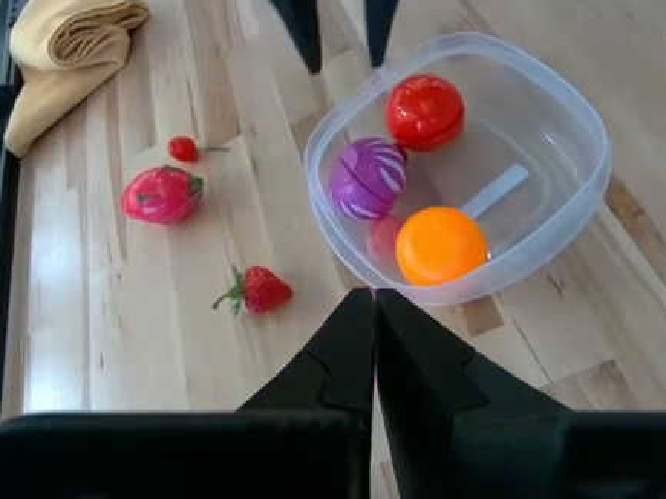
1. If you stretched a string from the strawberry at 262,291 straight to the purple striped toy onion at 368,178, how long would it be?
~4.2 inches.
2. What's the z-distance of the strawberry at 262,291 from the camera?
~13.4 inches.
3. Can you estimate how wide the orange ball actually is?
~2.0 inches.
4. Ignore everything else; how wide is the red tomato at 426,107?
~1.9 inches.
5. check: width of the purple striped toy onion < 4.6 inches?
Yes.
